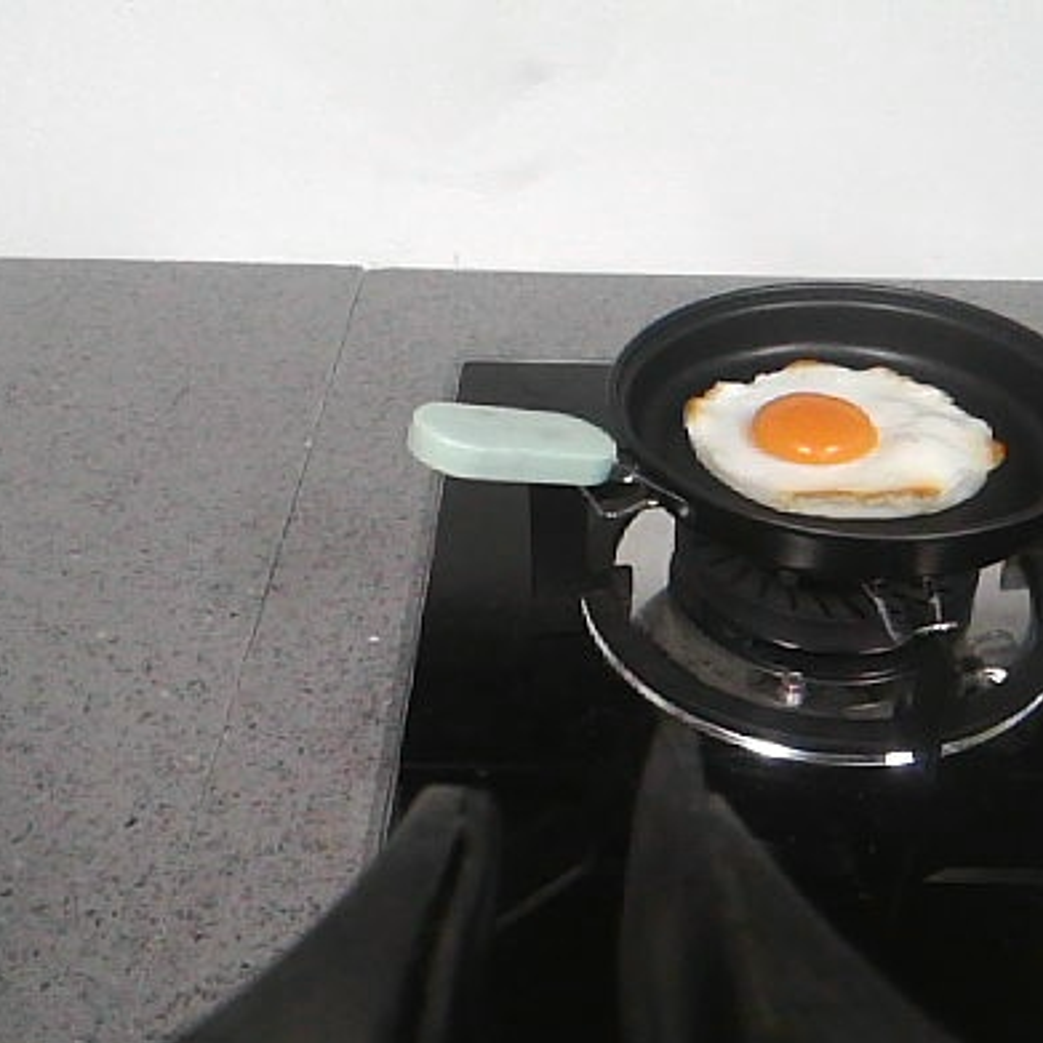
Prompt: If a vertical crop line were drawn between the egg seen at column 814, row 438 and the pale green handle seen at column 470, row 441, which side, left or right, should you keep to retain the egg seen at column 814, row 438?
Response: right

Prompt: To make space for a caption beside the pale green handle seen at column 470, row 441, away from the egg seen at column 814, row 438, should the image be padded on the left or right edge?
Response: left

